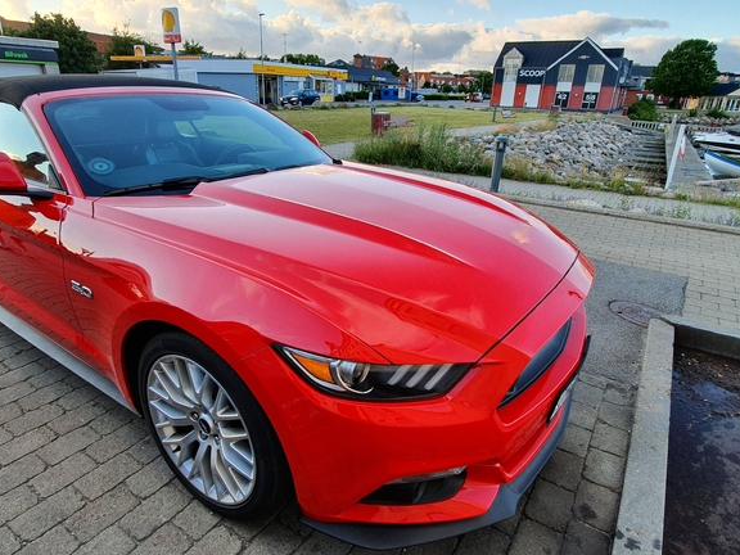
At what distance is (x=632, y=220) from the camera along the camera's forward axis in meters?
7.32

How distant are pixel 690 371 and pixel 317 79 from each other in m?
61.8

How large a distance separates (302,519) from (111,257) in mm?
1274

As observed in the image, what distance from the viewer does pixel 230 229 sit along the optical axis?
6.23ft

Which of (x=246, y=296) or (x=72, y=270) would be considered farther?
(x=72, y=270)

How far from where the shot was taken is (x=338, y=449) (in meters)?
1.50

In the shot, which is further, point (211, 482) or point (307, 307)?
point (211, 482)

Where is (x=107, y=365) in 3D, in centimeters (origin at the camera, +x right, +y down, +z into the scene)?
(-121, 40, 220)

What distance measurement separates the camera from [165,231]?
190 centimetres

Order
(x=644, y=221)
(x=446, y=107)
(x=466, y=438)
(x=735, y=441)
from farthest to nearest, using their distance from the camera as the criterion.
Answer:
(x=446, y=107) → (x=644, y=221) → (x=735, y=441) → (x=466, y=438)

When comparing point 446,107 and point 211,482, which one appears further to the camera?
point 446,107

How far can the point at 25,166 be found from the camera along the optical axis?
2472 mm

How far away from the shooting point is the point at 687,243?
625 cm

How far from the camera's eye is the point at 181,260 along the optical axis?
1.78m

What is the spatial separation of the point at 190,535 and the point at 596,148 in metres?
28.1

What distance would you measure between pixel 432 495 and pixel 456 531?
0.14m

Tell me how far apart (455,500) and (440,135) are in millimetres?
10616

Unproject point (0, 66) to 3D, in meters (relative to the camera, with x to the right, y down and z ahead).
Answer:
(-24.04, -13.75, 30.92)

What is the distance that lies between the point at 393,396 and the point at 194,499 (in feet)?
3.92

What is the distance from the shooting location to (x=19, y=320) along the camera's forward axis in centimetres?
279

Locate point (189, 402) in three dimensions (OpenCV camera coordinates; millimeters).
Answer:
(-709, 491, 1884)

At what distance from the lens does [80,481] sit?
2152 mm

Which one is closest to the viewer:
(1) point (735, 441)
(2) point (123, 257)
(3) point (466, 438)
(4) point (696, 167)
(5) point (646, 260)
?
(3) point (466, 438)
